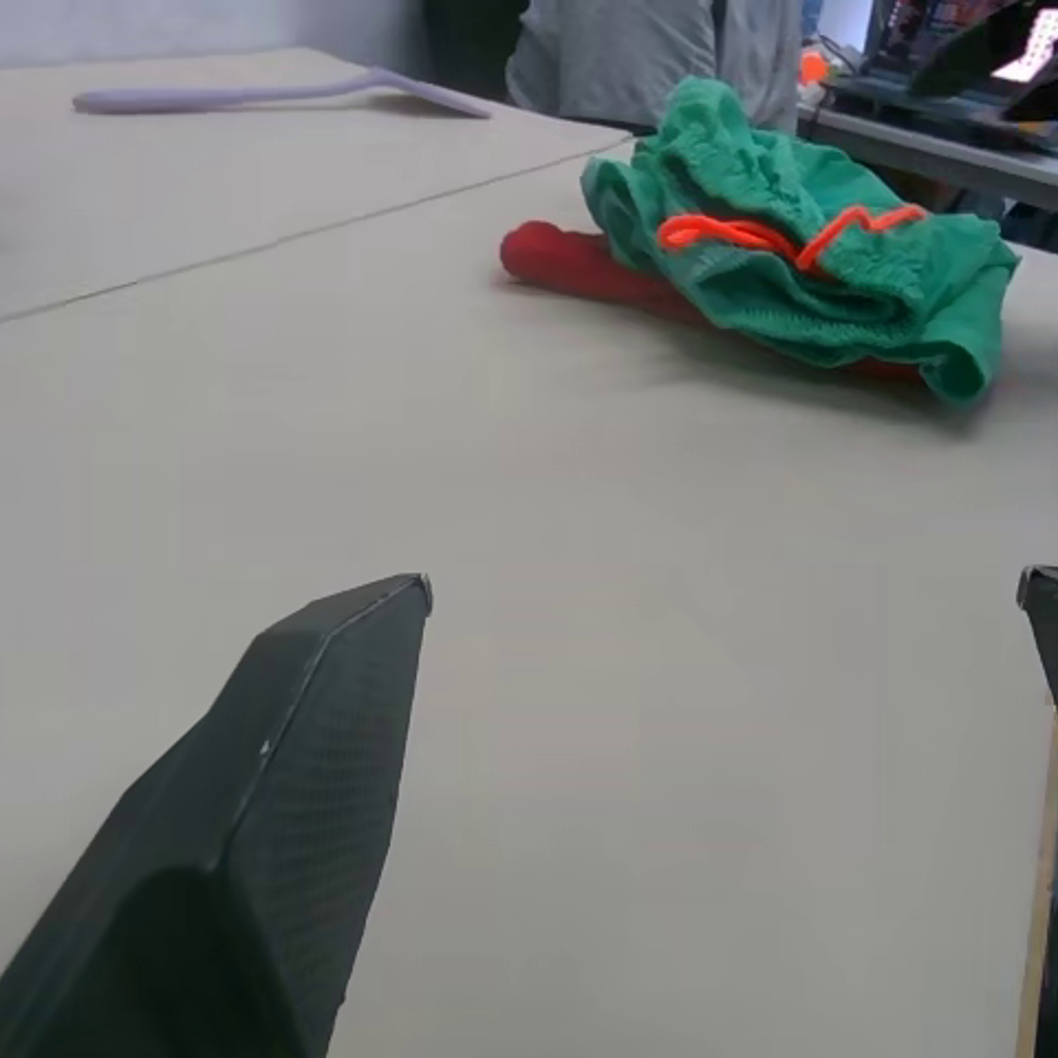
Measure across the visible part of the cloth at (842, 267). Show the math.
Actual span ≈ 18.7 cm
Opposite edges: (633, 159), (999, 348)
Span in pixels = √((999 - 633)² + (348 - 159)²) = 412 px
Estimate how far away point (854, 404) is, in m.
0.38
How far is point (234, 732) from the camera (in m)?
0.06
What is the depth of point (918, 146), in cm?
101.5
